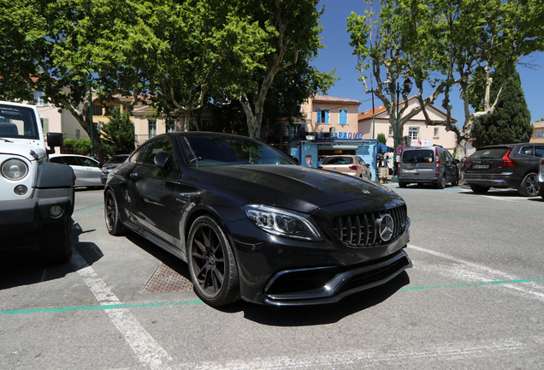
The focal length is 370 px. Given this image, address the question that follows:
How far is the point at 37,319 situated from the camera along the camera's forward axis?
274 cm

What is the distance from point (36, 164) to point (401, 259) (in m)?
3.49

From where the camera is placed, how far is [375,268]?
2762 mm

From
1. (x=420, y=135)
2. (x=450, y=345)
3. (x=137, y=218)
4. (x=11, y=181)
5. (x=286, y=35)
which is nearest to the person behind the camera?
(x=450, y=345)

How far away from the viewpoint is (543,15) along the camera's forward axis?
63.1 ft

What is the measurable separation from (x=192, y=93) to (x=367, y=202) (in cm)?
1915

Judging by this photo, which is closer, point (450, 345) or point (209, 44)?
point (450, 345)

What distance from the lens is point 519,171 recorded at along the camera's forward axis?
443 inches

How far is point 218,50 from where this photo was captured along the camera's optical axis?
57.9 feet

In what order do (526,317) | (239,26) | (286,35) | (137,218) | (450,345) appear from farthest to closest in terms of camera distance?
(286,35)
(239,26)
(137,218)
(526,317)
(450,345)

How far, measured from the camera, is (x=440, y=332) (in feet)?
8.34

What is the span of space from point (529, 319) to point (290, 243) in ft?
6.35

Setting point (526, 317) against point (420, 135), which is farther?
point (420, 135)

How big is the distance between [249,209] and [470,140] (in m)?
69.7

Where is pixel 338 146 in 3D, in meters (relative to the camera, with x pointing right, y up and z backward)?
(6.30, 3.70, -34.78)

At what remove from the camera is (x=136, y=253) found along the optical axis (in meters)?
4.59

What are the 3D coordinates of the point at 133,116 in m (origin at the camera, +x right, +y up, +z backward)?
(-15.92, 7.93, -42.16)

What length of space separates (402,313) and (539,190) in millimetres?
9459

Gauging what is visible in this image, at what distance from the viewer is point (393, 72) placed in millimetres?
26531

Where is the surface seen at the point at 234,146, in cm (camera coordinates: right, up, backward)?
(-43, 45, -421)

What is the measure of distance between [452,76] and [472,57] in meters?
1.47

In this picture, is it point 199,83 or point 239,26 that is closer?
point 239,26

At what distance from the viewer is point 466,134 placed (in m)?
24.0
